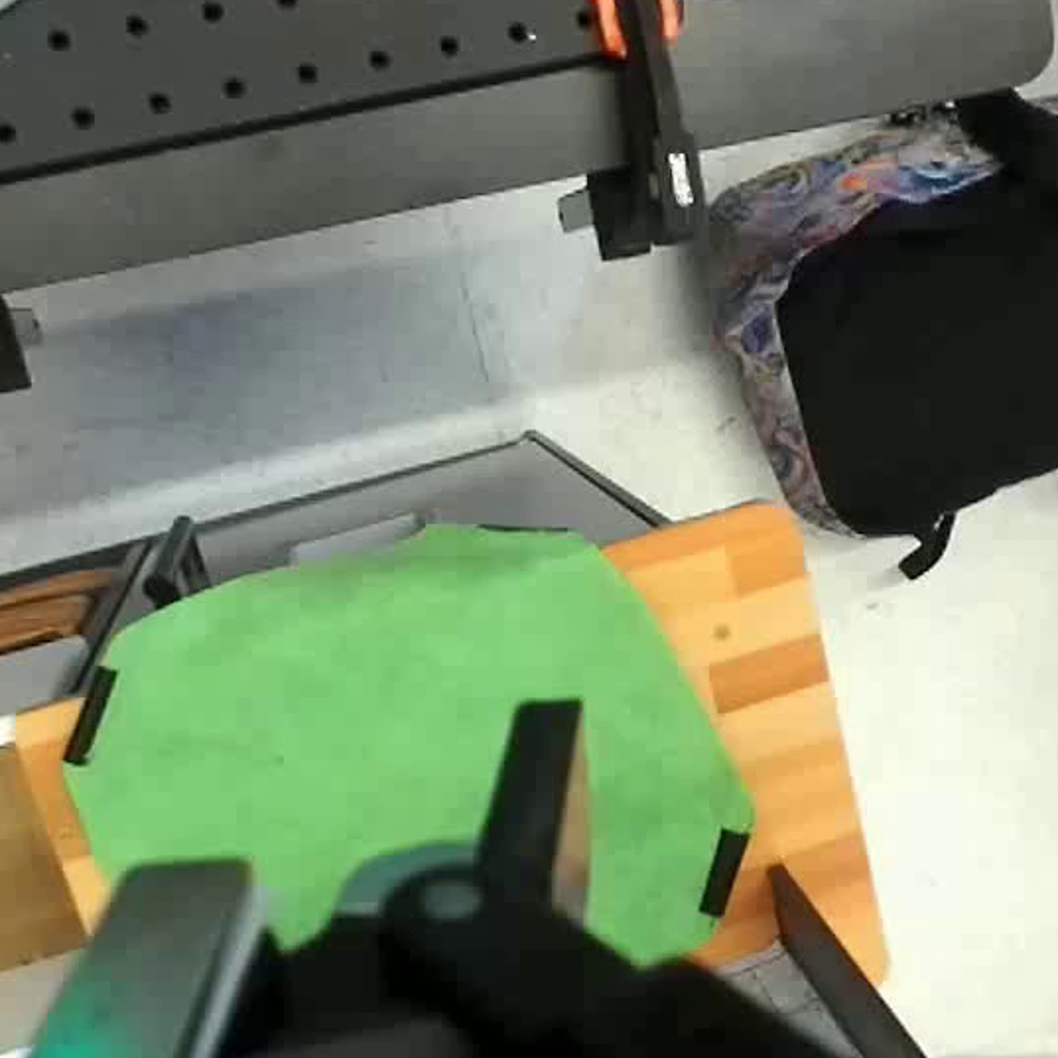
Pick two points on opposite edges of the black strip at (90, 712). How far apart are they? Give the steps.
Real span: about 4.5 cm
Edge pixels: (73, 763), (107, 667)
Span in the image = sqrt((107 - 73)^2 + (763 - 667)^2) = 102 px
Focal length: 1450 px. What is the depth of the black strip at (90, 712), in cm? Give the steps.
Depth = focal length * real span / span in the image = 1450 * 4.5 / 102 = 64.0 cm
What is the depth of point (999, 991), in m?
1.474
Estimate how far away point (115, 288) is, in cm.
114.6
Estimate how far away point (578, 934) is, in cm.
10.8
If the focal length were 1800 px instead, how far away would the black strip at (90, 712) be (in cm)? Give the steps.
Depth = focal length * real span / span in the image = 1800 * 4.5 / 102 = 79.4 cm
